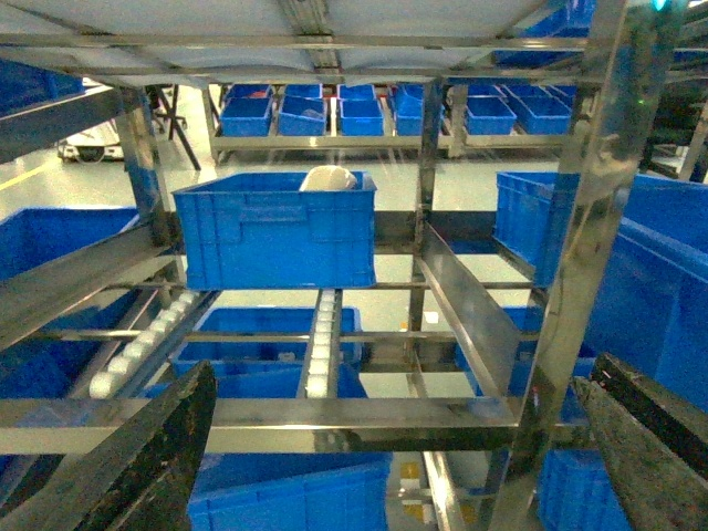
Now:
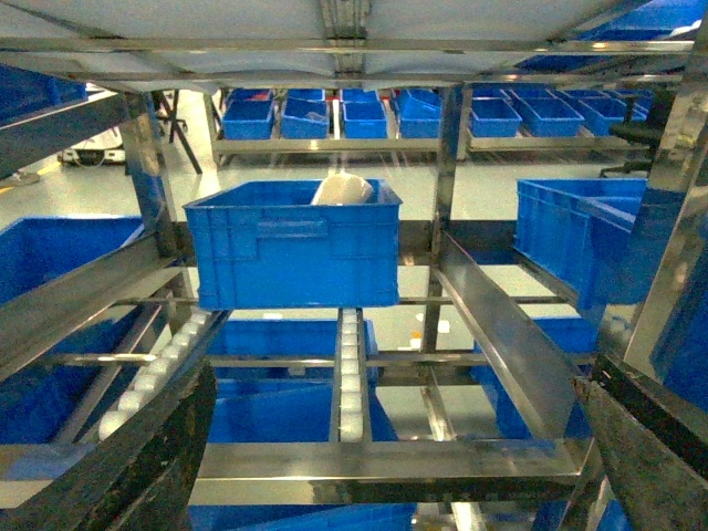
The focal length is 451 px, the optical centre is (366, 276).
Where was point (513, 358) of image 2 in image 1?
[478, 335]
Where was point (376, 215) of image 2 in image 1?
[352, 200]
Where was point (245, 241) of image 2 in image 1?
[229, 225]
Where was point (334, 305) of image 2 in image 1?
[314, 286]
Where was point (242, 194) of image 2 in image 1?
[232, 184]
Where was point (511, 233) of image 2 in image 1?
[491, 224]
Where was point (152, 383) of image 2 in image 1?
[139, 351]
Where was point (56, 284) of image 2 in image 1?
[54, 266]
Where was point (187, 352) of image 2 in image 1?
[174, 326]
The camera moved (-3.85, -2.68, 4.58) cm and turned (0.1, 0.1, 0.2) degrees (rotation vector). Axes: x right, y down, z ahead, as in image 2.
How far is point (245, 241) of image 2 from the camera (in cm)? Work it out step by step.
In image 1: (229, 225)
Lens distortion: small
Corrected for the turn = (229, 225) rotated by (-0.1, -0.1, -0.2) degrees = (228, 226)
Shift in x = 228 - 245 = -17 px
Pixels from centre = 228 - 366 = -138 px
Depth = (focal length * move right - pixels from centre * move ahead) / shift = (451 * (-3.85) - (-138) * 4.58) / (-17) = (-1736.35 - (-632.04)) / (-17) = -1104.31 / (-17) = 65.0 cm
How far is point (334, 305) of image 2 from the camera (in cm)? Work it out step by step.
In image 1: (314, 286)
Lens distortion: small
Corrected for the turn = (314, 286) rotated by (-0.1, -0.1, -0.2) degrees = (313, 287)
Shift in x = 313 - 334 = -21 px
Pixels from centre = 313 - 366 = -53 px
Depth = (focal length * move right - pixels from centre * move ahead) / shift = (451 * (-3.85) - (-53) * 4.58) / (-21) = (-1736.35 - (-242.74)) / (-21) = -1493.61 / (-21) = 71.1 cm
